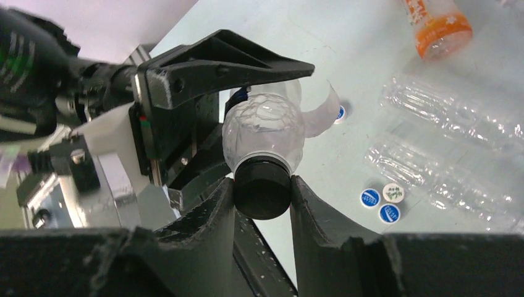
Can you tell me the distance from the gripper's fingers to the black cap at (262, 188)? Tell me briefly. 2.2 cm from the fingertips.
